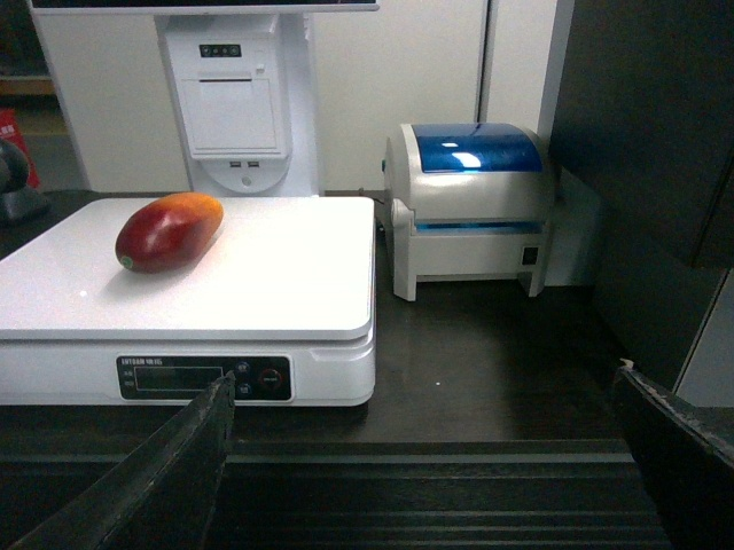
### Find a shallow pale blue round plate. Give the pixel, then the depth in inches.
Not found

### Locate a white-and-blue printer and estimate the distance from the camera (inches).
470,206, 18.8 inches

